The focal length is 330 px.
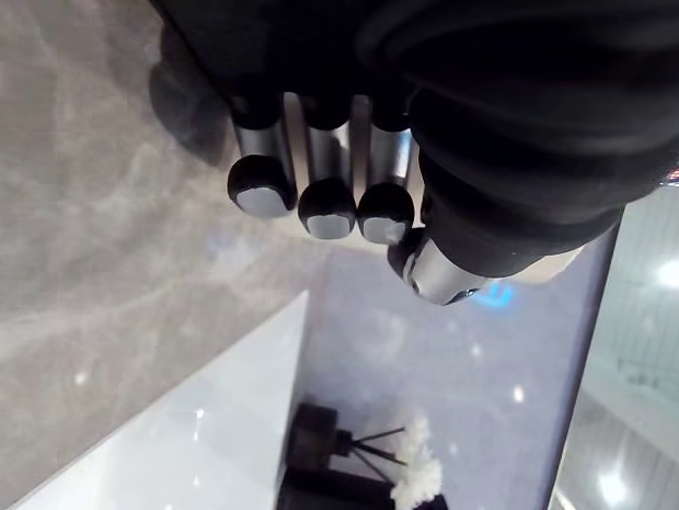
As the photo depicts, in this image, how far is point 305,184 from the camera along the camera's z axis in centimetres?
13.1

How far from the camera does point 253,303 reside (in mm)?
212

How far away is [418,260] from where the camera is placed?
0.349 feet

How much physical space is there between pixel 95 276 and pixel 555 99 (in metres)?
0.119

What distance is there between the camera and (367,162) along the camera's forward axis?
0.112 m

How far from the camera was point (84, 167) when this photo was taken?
3.43 inches

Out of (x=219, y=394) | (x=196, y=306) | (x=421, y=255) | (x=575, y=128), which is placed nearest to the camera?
(x=575, y=128)

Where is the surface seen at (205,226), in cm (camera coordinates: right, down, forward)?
(-5.6, -1.2, 14.0)

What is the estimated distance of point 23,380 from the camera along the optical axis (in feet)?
0.289

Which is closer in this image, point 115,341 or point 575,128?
point 575,128

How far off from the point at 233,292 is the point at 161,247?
0.219 feet

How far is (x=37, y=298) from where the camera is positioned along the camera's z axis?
8.5 cm

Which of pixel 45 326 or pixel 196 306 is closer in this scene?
pixel 45 326

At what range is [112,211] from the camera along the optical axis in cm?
9.8

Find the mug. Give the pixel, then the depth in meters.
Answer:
(551, 267), 0.154 meters

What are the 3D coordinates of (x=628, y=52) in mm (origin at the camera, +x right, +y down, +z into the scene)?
(38, -27, 43)

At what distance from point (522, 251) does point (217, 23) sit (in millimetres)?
90

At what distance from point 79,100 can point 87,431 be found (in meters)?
0.110
